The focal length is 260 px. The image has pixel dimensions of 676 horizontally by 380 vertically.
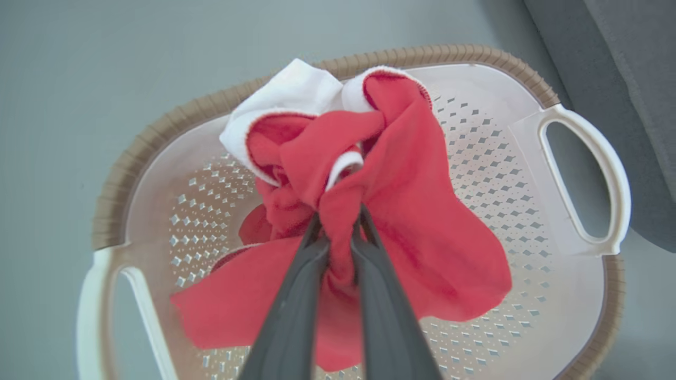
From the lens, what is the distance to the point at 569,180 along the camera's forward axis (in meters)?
0.380

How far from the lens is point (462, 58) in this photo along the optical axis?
19.1 cm

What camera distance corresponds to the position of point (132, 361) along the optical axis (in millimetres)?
241

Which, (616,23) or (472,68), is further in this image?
(616,23)

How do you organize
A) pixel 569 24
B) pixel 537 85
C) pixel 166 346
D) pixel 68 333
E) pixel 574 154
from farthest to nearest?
pixel 574 154, pixel 569 24, pixel 68 333, pixel 537 85, pixel 166 346

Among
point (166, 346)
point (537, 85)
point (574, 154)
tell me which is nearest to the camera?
point (166, 346)

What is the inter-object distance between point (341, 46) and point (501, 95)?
21.8cm

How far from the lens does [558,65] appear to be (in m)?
0.342

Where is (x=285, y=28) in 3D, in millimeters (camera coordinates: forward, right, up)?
(321, -73, 226)

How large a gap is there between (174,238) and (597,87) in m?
0.480

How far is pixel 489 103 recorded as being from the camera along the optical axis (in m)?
0.224

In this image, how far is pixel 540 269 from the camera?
0.719ft

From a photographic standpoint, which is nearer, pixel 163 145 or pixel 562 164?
pixel 163 145

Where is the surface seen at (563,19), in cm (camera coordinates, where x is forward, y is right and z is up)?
(31.3, 28.7, 23.9)

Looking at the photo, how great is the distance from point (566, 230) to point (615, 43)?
0.812ft

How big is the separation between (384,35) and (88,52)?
0.364m

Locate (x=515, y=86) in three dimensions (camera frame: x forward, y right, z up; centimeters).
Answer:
(20.3, 14.1, 9.5)

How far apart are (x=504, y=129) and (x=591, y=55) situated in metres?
0.205

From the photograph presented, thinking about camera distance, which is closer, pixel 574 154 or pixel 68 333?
pixel 68 333

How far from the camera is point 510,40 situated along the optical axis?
1.282 ft

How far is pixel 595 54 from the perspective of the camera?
0.290m

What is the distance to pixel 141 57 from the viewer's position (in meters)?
0.279

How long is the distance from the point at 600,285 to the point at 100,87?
19.69 inches
